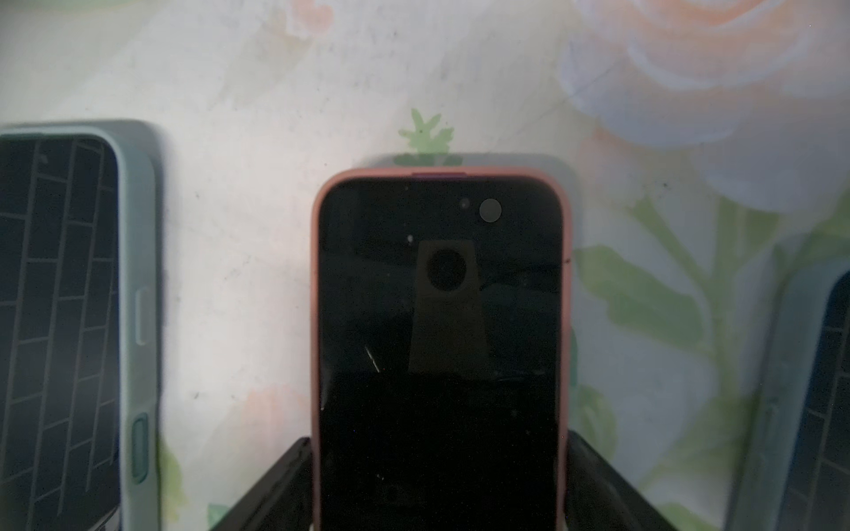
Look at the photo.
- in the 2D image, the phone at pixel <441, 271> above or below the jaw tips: above
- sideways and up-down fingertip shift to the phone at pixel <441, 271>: 0.1 in right, 2.0 in up
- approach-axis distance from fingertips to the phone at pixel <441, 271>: 0.6 in
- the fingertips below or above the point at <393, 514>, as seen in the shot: above
